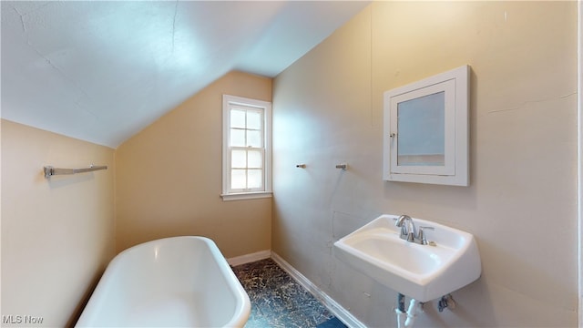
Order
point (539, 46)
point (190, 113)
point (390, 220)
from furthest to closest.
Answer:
point (190, 113) → point (390, 220) → point (539, 46)

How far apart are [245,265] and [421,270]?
2229mm

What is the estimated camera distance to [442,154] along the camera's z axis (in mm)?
1176

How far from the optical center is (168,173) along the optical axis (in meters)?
2.47

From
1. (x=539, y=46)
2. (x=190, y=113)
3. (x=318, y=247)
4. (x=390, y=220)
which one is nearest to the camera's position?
(x=539, y=46)

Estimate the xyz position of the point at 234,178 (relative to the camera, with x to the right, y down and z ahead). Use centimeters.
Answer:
(-77, 19, 290)

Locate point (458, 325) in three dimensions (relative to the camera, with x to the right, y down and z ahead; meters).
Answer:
(0.88, 0.85, 1.12)

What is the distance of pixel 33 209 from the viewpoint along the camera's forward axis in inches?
33.7

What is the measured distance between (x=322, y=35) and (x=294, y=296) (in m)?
2.57

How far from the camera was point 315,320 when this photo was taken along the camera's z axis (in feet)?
6.04

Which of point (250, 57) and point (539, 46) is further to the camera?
point (250, 57)

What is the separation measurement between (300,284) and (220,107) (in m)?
2.31

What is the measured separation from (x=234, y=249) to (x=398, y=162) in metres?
2.33

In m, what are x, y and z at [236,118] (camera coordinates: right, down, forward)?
(-0.75, -0.61, 2.91)

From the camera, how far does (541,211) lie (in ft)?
2.92

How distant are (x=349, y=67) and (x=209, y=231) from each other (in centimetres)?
242

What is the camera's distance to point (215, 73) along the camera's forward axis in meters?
2.20

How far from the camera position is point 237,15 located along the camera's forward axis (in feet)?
4.27

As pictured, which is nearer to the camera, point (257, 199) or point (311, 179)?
point (311, 179)

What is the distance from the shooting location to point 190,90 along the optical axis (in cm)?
216

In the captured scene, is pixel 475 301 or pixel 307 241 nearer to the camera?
pixel 475 301

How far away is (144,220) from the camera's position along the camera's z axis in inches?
92.5

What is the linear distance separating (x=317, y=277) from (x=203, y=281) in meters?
1.09
